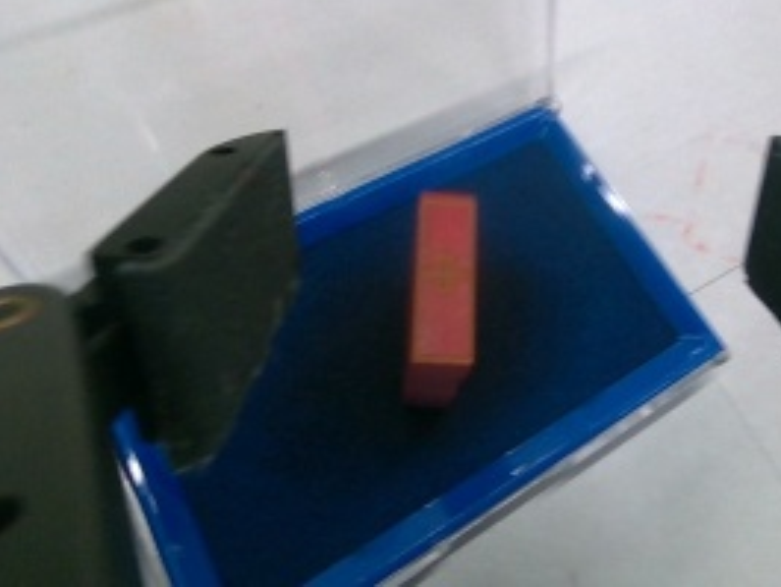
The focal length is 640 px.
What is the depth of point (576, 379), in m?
0.153
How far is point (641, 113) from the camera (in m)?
0.208
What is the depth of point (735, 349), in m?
0.179
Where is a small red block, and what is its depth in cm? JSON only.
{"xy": [443, 296], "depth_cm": 11.6}
